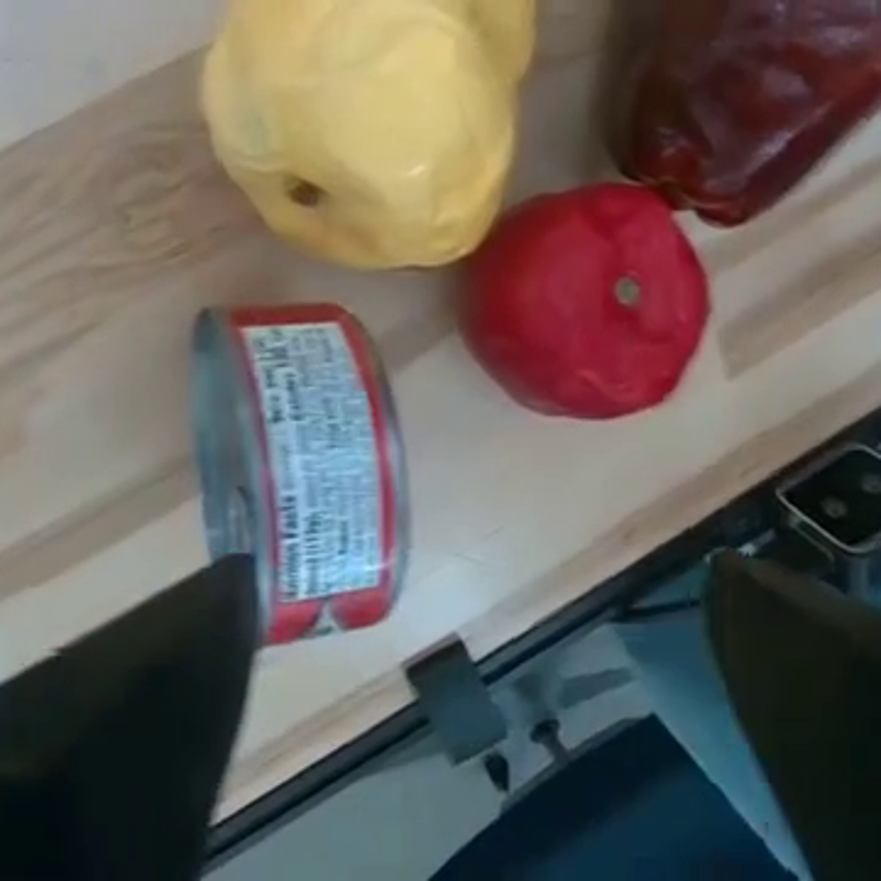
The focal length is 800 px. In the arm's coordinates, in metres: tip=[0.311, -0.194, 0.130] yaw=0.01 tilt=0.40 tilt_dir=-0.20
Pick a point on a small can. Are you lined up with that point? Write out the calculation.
Small can: at (299, 451)
Spot straight below the gripper: (346, 417)
Offset right in the image ≈ -0.011 m
Offset up in the image ≈ -0.005 m
Image right, in the arm's axes = (cos(yaw), sin(yaw)) = (cos(0.01), sin(0.01)) = (1.000, 0.010)
Image up, in the arm's axes = (-sin(yaw), cos(yaw)) = (-0.010, 1.000)
Move = offset right * image right + offset up * image up = -0.011 * (1.000, 0.010) + (-0.005) * (-0.010, 1.000) = (-0.011, -0.005) m
Goal = tip + move = (0.311, -0.194) + (-0.011, -0.005) = (0.300, -0.199) m
Distance to move = sqrt((-0.011)^2 + (-0.005)^2) = 0.012 m
Lined up (within 0.02 m)? 0.012 < 0.02, so yes
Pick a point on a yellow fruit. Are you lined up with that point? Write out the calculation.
Yellow fruit: at (358, 86)
Spot straight below the gripper: (346, 417)
Offset right in the image ≈ 0.007 m
Offset up in the image ≈ 0.063 m
Image right, in the arm's axes = (cos(yaw), sin(yaw)) = (cos(0.01), sin(0.01)) = (1.000, 0.010)
Image up, in the arm's axes = (-sin(yaw), cos(yaw)) = (-0.010, 1.000)
Move = offset right * image right + offset up * image up = 0.007 * (1.000, 0.010) + 0.063 * (-0.010, 1.000) = (0.006, 0.063) m
Goal = tip + move = (0.311, -0.194) + (0.006, 0.063) = (0.317, -0.131) m
Distance to move = sqrt(0.006^2 + 0.063^2) = 0.063 m
Lined up (within 0.02 m)? 0.063 >= 0.02, so no
